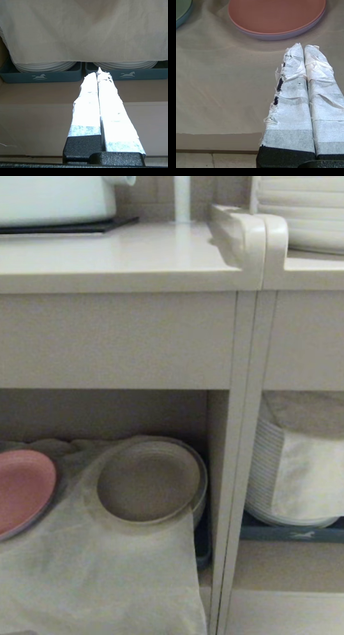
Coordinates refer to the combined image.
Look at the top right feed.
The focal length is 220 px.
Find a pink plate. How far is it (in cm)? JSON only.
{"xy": [277, 4], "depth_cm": 47.3}
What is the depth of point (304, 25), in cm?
41.5
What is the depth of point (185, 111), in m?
0.484
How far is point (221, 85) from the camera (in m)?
0.411
